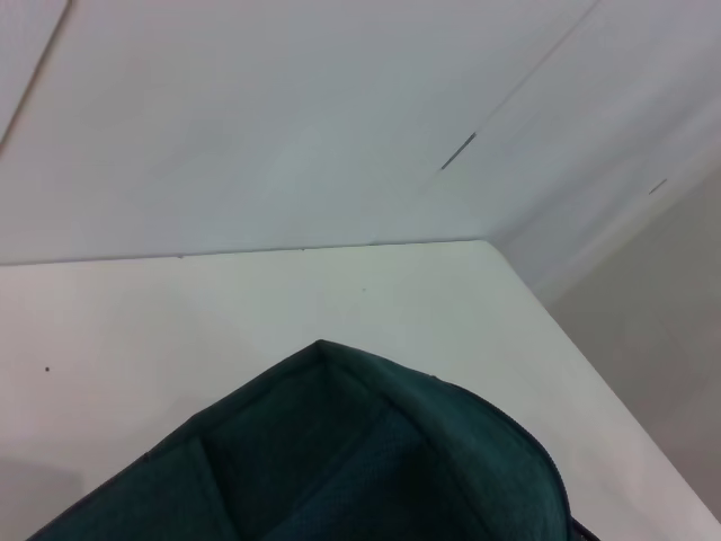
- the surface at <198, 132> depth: 0.379 meters
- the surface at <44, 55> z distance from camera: 0.283 meters
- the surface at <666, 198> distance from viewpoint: 1.388 meters
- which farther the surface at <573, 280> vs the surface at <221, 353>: the surface at <573, 280>
